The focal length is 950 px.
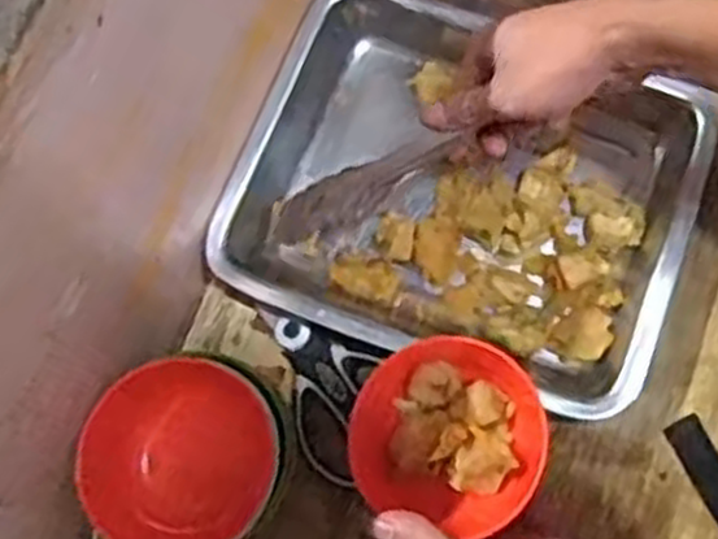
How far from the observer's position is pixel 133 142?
1.692 ft

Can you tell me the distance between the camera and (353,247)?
0.668 m

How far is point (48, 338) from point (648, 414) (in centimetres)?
37.9

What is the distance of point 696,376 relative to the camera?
0.632 meters

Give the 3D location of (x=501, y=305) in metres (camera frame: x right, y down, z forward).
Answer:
(0.096, 0.024, 0.636)

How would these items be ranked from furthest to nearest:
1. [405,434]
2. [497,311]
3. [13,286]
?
[497,311] > [405,434] > [13,286]

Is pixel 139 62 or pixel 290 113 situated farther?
pixel 290 113

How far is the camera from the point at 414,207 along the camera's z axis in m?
0.674

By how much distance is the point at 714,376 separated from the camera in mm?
631

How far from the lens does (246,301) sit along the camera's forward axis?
659mm

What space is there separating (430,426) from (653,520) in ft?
0.559

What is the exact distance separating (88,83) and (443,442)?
0.898ft

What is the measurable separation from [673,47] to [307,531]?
1.241 feet

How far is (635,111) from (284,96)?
0.835 feet

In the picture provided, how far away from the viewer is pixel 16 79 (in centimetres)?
37.7

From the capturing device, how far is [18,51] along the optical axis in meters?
0.373

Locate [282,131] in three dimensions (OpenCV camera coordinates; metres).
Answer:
(-0.055, -0.099, 0.682)

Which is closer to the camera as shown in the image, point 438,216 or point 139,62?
point 139,62

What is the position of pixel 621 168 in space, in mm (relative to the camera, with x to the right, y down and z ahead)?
(188, -72, 662)

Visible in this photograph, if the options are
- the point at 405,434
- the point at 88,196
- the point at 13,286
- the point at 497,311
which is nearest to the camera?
the point at 13,286

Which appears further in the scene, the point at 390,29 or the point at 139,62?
the point at 390,29

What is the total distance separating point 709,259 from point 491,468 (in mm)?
228

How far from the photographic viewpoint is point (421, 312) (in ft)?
2.139
